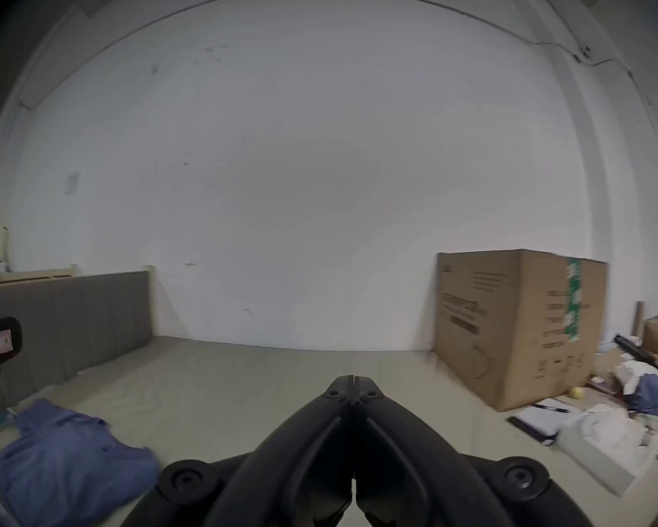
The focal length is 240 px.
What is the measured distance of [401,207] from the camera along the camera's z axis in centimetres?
111.6

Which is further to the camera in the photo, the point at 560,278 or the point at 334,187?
the point at 334,187

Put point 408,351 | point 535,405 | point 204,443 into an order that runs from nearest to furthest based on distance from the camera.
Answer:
point 204,443 → point 535,405 → point 408,351

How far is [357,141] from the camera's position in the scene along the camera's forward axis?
1113 mm

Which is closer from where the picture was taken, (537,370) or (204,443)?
(204,443)

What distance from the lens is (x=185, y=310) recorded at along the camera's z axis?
3.700 ft

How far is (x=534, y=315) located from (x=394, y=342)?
71.4 cm

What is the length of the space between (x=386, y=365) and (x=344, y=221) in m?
0.671

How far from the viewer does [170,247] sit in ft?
3.687

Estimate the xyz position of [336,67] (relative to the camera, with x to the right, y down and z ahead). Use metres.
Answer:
(0.017, -1.132, 1.108)

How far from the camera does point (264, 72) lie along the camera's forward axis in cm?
110.9

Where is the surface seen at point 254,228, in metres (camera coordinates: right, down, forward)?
(-0.357, -0.169, 1.121)

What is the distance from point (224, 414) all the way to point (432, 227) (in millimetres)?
1152

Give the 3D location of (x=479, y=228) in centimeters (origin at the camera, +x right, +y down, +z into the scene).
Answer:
(79.7, -20.1, 111.3)

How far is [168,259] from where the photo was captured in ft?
3.692

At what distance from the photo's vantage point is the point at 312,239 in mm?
1120

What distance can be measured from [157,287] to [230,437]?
1.027 metres

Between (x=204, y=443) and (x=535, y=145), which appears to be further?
(x=535, y=145)

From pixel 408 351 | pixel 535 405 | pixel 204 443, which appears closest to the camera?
pixel 204 443

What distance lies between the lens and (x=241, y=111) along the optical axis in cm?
111.2

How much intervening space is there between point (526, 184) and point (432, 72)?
36.02 inches

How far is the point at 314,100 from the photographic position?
1.111 m

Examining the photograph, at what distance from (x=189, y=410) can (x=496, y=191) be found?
166.7 cm
